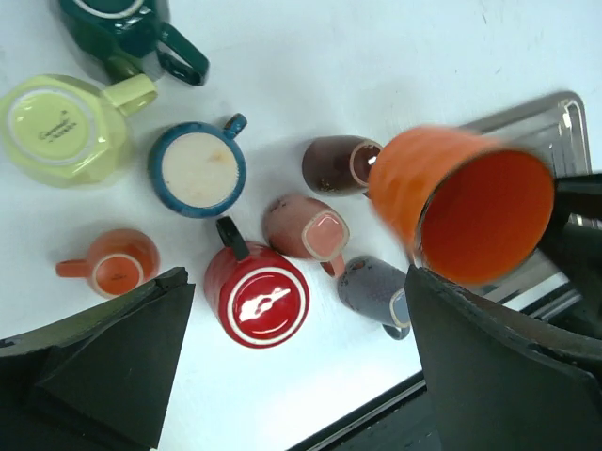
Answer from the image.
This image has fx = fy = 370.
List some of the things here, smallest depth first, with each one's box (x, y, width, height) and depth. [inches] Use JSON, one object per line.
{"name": "yellow-green mug", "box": [0, 74, 157, 113], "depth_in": 9.0}
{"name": "dark green mug", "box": [58, 0, 151, 86], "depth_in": 9.6}
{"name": "blue mug", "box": [148, 114, 99, 104], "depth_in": 12.0}
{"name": "red mug", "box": [203, 217, 106, 132], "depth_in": 12.3}
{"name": "brown mug", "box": [262, 194, 87, 83], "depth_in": 13.0}
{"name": "brown mug", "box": [302, 135, 81, 60], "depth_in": 13.9}
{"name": "gray mug", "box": [338, 256, 73, 84], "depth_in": 15.4}
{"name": "metal tray", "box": [464, 91, 127, 212], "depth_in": 21.1}

